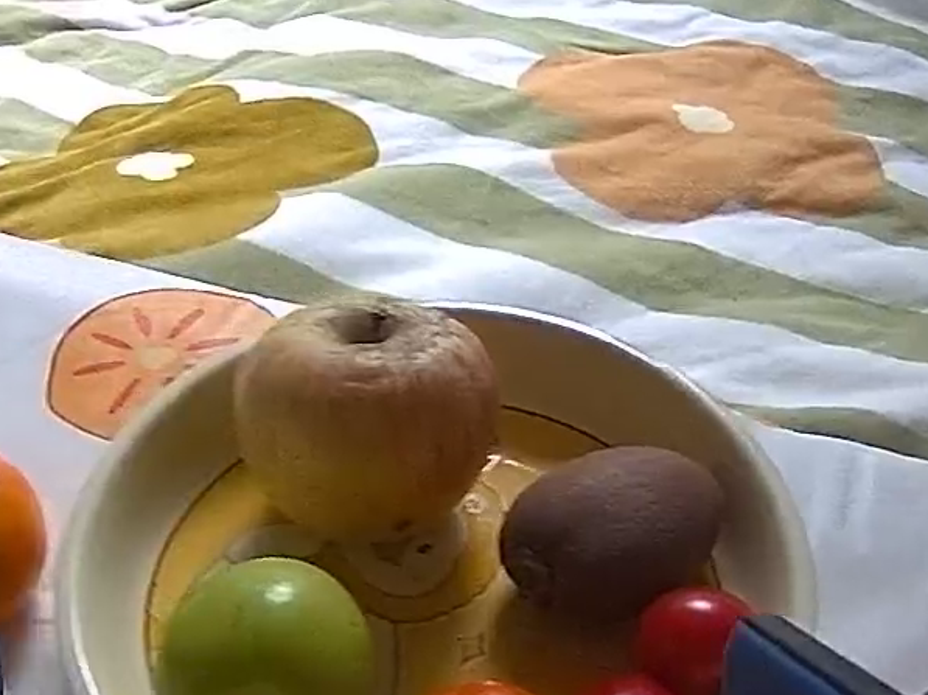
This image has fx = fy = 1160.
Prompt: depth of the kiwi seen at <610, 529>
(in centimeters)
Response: It's roughly 29.0 cm from the lens.

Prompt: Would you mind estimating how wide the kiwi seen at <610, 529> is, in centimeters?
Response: Roughly 4.2 cm.

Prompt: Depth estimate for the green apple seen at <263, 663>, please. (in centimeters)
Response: I'd say 25.3 cm.

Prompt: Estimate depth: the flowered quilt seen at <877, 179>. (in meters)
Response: Close to 0.786 m.

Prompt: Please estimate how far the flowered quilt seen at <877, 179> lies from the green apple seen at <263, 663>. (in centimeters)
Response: That's roughly 69.8 cm.

